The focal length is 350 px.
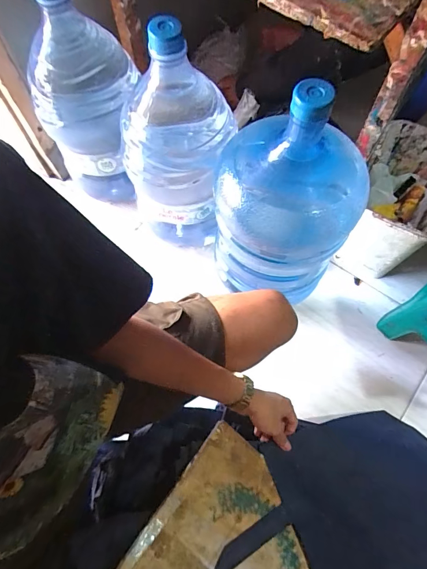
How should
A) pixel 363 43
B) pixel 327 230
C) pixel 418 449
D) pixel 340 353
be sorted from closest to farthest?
1. pixel 363 43
2. pixel 327 230
3. pixel 418 449
4. pixel 340 353

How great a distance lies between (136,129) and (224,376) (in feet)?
1.61

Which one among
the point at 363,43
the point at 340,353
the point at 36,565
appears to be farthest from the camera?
the point at 340,353

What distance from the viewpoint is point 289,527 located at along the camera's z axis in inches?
20.19

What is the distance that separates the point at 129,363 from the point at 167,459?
8.61 inches

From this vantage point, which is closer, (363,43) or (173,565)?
(363,43)

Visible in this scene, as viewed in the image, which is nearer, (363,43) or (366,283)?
(363,43)

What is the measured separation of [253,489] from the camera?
0.52 meters

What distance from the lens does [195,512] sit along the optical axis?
0.48 meters

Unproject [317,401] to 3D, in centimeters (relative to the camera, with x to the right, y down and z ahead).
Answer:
(23.9, 27.0, 78.5)

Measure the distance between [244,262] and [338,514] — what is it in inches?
18.26

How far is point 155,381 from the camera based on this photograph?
1.586 feet

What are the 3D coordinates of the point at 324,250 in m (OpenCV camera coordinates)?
(0.190, -0.057, 0.600)

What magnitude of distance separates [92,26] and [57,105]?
16.5 cm

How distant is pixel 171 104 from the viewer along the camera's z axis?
704mm

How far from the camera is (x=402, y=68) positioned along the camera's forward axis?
50.2 centimetres

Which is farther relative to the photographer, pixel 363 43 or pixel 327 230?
pixel 327 230

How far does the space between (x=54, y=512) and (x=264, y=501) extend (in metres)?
0.31

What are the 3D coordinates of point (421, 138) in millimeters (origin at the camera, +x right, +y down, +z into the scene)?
(470, -328, 809)

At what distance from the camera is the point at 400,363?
80.2 cm

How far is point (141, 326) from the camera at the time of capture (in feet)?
1.48

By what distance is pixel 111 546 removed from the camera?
0.46 meters

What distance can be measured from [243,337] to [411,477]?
1.419 ft
